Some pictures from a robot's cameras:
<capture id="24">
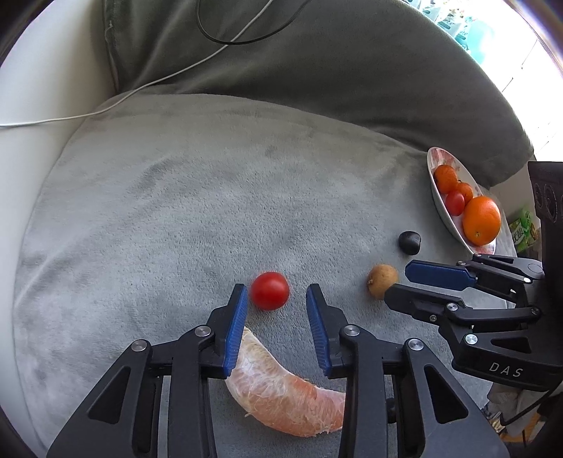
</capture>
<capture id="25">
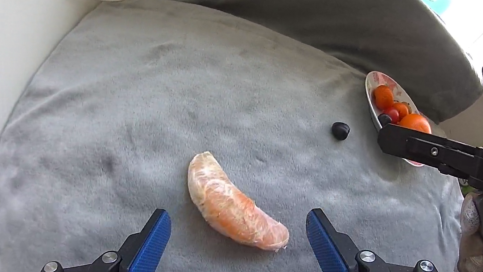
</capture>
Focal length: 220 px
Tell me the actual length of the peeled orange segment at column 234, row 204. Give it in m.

0.096

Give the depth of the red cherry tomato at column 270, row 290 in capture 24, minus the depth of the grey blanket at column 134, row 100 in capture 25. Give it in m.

-0.071

